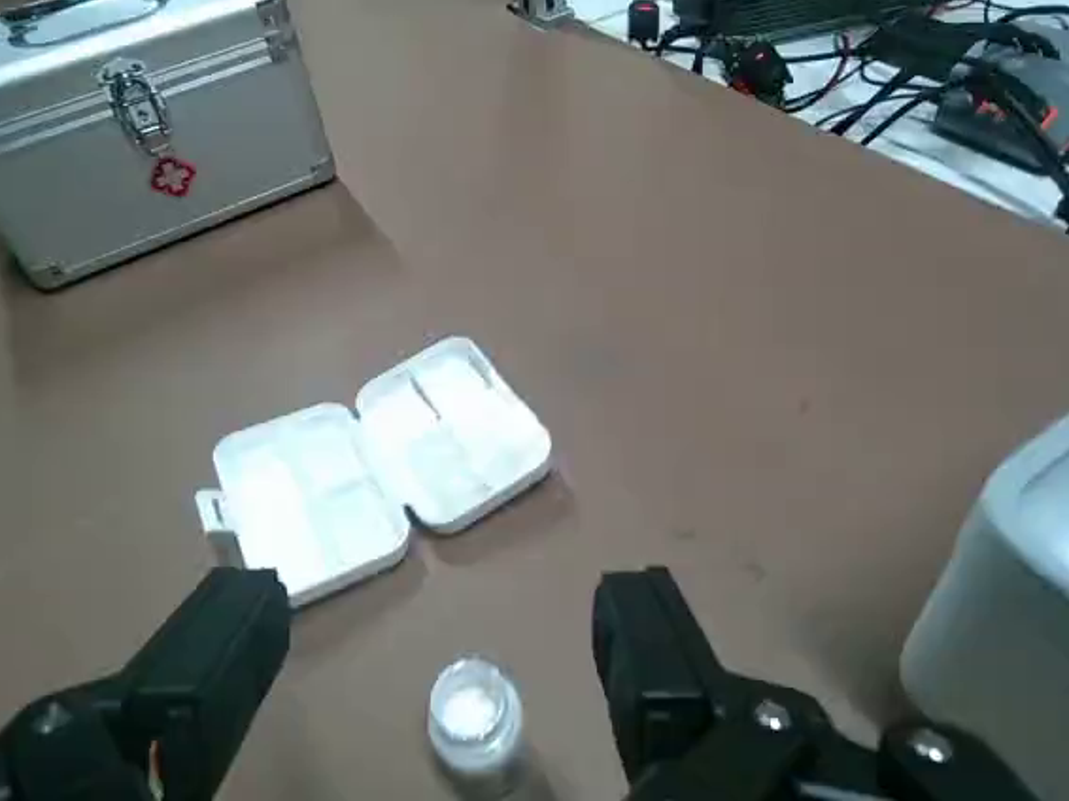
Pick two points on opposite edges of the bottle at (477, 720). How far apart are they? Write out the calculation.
Real size ≈ 3.4 cm
Opposite edges: (427, 720), (524, 720)
Size in pixels = 524 − 427 = 97 px
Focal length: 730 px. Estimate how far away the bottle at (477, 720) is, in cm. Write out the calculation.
Depth = focal length × real size / size in pixels = 730 × 3.4 / 97 = 25.6 cm
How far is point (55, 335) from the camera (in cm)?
51.5
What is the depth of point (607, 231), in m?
0.519
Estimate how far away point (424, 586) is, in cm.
33.7
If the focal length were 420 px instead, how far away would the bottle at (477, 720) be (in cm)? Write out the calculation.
Depth = focal length × real size / size in pixels = 420 × 3.4 / 97 = 14.7 cm
